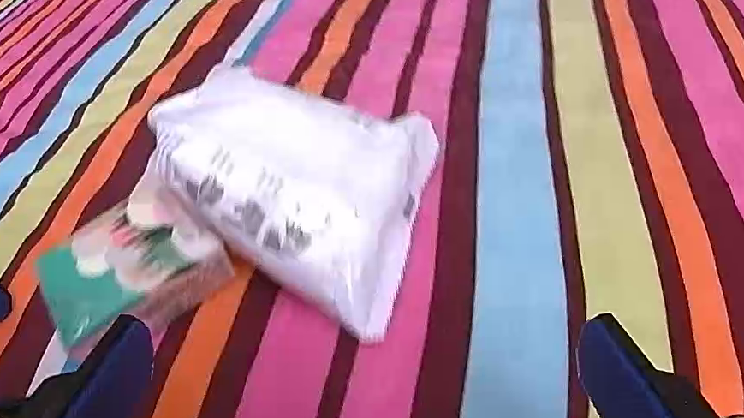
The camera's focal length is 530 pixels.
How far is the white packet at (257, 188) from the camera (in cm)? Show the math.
True span: about 9.6 cm
Edges: (151, 157), (410, 234)
Span in the image = sqrt((410 - 151)^2 + (234 - 157)^2) = 270 px
Depth = focal length * true span / span in the image = 530 * 9.6 / 270 = 18.8 cm
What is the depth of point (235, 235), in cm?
17.0
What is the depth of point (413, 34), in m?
0.308
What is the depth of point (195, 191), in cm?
17.0
